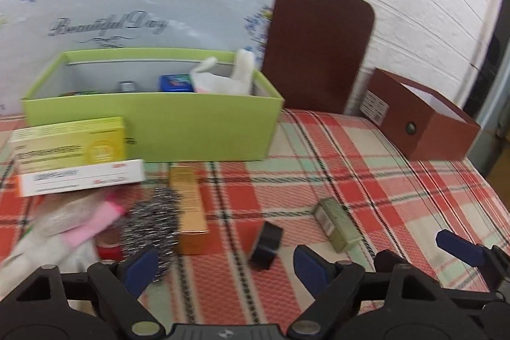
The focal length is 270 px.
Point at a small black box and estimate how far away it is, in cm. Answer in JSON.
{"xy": [266, 246], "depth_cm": 22.0}
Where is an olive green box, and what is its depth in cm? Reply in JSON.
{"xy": [337, 230], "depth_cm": 26.1}
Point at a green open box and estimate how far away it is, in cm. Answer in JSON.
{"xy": [156, 118], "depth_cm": 26.6}
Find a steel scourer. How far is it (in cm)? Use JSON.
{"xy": [152, 224], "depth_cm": 19.0}
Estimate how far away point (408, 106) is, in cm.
40.7
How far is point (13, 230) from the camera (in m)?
0.207
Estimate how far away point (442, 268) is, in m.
0.263
